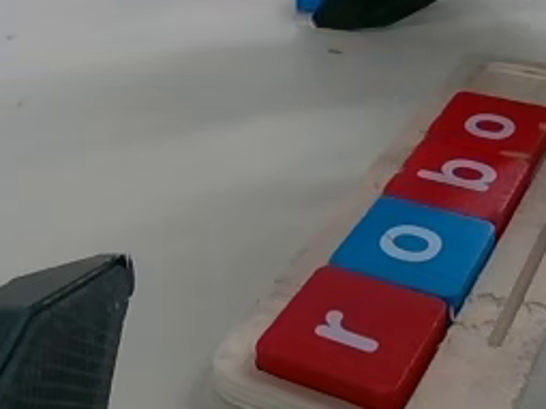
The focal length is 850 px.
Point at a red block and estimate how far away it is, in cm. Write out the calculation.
Location: (356, 339)
Edges: (283, 311), (428, 363)
Apparent size = sqrt((428 - 283)^2 + (363 - 311)^2) = 154 px
Real size ≈ 3.4 cm
Distance from the camera = focal length * real size / apparent size = 850 * 3.4 / 154 = 18.8 cm
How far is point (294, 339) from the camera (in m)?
0.181
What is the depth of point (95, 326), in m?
0.090
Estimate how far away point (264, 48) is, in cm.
33.5
